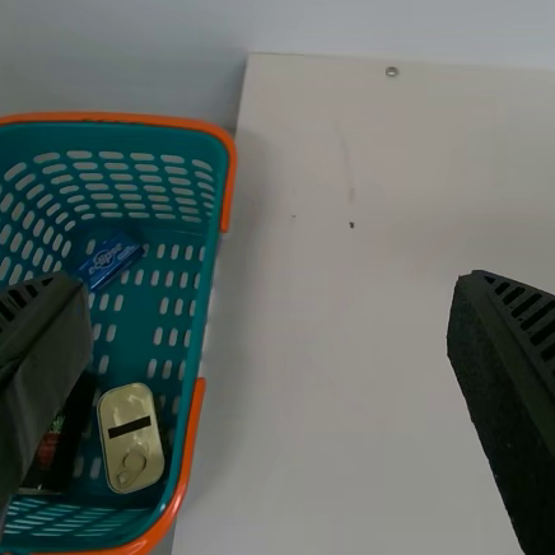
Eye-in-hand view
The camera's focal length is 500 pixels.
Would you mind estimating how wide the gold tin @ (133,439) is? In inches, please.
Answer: About 2.2 in.
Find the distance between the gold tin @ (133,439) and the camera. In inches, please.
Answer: About 19.2 in.
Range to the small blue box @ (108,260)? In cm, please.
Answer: About 60.2 cm.
